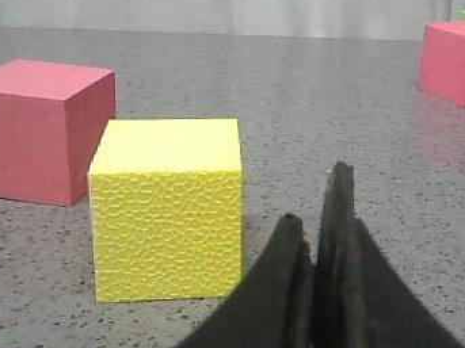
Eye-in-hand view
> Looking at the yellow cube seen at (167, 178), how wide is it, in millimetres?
59 millimetres wide.
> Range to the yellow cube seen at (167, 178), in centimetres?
Maybe 26.5 centimetres.
